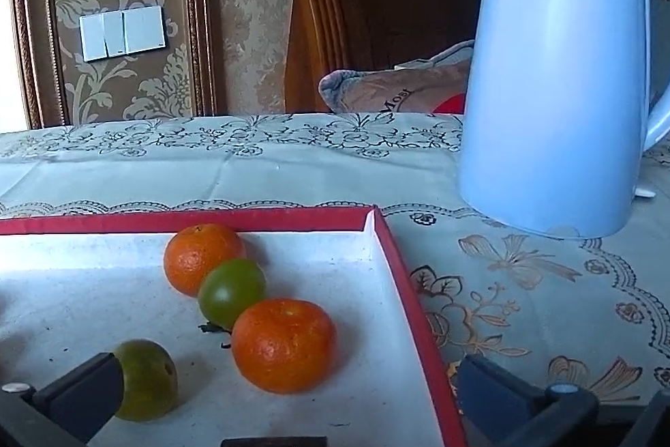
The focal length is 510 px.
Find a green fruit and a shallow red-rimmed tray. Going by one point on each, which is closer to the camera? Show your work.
Green fruit: pixel (234, 283), depth ≈ 23.1 cm
Shallow red-rimmed tray: pixel (64, 289), depth ≈ 27.8 cm
Depths: 23.1 < 27.8
Closer: green fruit
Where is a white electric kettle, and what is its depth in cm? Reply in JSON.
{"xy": [560, 120], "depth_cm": 30.1}
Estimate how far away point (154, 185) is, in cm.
42.4
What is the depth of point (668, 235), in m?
0.312
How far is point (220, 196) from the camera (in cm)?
39.9
